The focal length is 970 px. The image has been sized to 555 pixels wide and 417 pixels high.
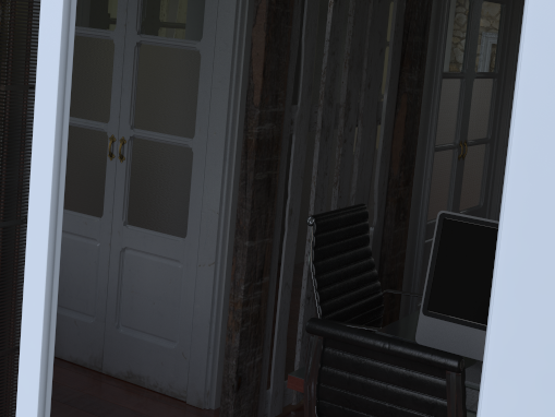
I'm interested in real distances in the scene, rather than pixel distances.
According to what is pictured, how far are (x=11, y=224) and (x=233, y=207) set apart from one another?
4.79 feet

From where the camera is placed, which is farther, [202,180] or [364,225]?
[202,180]

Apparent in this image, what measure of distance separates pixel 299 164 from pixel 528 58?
379 cm

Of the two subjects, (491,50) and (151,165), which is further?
(491,50)

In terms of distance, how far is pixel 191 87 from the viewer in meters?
4.29

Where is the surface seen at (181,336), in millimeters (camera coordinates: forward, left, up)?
(4464, 425, -571)

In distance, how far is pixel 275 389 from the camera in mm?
4320

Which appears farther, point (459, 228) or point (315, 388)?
point (459, 228)

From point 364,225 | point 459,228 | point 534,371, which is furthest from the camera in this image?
point 364,225

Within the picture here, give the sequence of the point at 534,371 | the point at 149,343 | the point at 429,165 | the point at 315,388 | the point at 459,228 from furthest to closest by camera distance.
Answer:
the point at 429,165
the point at 149,343
the point at 459,228
the point at 315,388
the point at 534,371

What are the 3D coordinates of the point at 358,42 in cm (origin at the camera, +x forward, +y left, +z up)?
(437, -37, 76)

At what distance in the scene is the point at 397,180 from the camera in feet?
16.0

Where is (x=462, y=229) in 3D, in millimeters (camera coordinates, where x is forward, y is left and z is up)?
(2931, -567, -66)

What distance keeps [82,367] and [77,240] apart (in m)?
0.61

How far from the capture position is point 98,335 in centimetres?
475

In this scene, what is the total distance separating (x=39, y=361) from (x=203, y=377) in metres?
3.90

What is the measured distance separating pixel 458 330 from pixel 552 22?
2.65 m

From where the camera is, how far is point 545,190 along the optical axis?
0.36m

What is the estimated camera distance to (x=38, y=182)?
0.55 meters

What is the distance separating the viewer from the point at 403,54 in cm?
478

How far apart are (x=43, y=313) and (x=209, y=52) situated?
3.71 metres

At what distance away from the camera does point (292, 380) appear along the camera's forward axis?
287 centimetres

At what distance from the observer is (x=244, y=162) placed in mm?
3816
